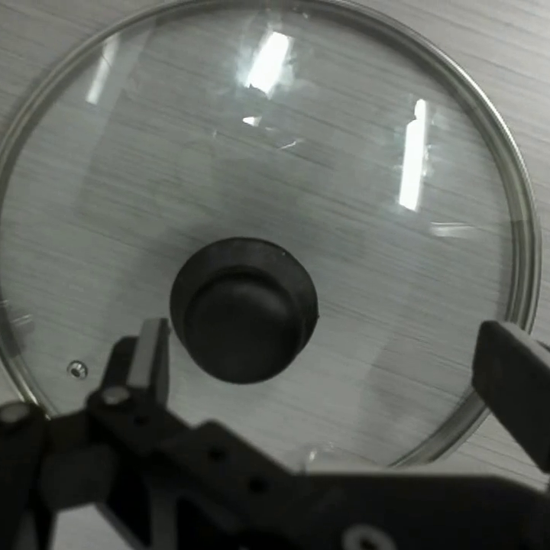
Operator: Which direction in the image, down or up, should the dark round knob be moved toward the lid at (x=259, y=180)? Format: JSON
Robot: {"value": "up"}
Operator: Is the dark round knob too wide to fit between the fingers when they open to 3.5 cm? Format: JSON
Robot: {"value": true}
